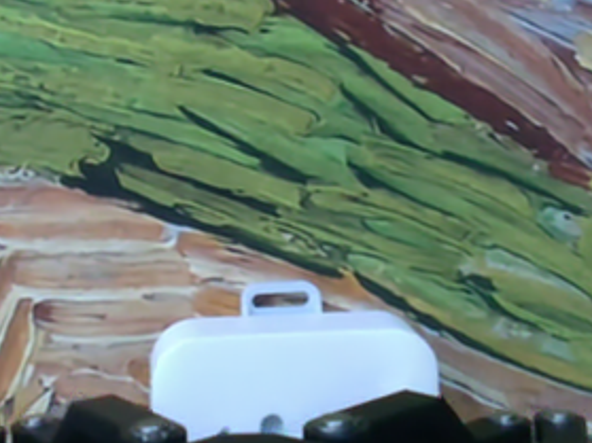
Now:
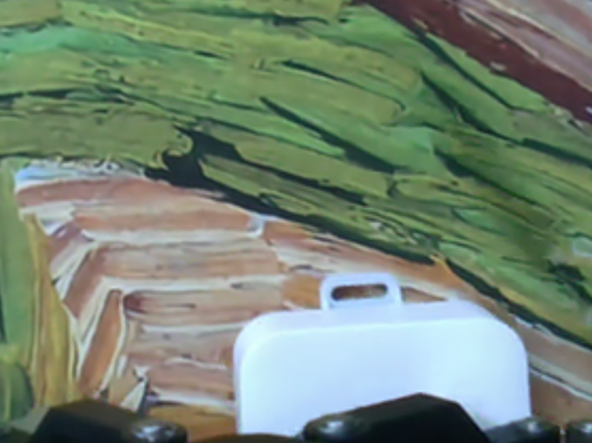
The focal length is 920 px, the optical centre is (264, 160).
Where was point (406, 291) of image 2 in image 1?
[323, 301]
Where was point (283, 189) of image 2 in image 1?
[197, 199]
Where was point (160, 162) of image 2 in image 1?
[76, 170]
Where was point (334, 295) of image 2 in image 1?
[255, 302]
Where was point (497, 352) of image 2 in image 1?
[411, 362]
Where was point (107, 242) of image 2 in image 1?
[18, 250]
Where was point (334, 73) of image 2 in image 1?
[252, 83]
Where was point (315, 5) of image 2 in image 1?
[236, 14]
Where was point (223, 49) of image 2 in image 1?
[143, 57]
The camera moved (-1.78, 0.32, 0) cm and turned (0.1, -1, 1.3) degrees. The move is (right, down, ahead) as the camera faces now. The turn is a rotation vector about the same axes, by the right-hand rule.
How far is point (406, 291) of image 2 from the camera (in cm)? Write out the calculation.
Match in image 1: (323, 301)
Lens distortion: small
Corrected for the turn = (323, 301) rotated by (-0.1, 1, -1.3) degrees = (342, 301)
Disparity in x = 342 - 406 = -64 px
Pixels from centre = 342 - 264 = 78 px
Depth = (focal length * move right - pixels from centre * move ahead) / disparity = (920 * (-1.78) - 78 * 0) / (-64) = (-1637.6 - 0) / (-64) = -1637.6 / (-64) = 25.6 cm
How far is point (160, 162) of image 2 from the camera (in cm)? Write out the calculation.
Match in image 1: (76, 170)
Lens distortion: small
Corrected for the turn = (76, 170) rotated by (-0.1, 1, -1.3) degrees = (93, 176)
Disparity in x = 93 - 160 = -67 px
Pixels from centre = 93 - 264 = -171 px
Depth = (focal length * move right - pixels from centre * move ahead) / disparity = (920 * (-1.78) - (-171) * 0) / (-67) = (-1637.6 - 0) / (-67) = -1637.6 / (-67) = 24.4 cm
